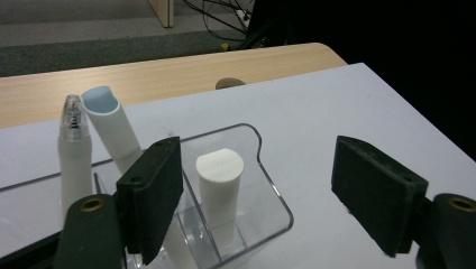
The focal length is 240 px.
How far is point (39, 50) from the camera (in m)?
1.209
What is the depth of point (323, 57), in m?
0.446
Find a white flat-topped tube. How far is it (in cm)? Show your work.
Position in the image: (106, 114)
Endpoints: (100, 135), (127, 119)
Span in pixels = sqrt((127 - 100)^2 + (135 - 119)^2) = 31 px
Real span ≈ 1.1 cm
Distance = focal length * real span / span in pixels = 240 * 1.1 / 31 = 8.5 cm
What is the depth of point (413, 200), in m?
0.063
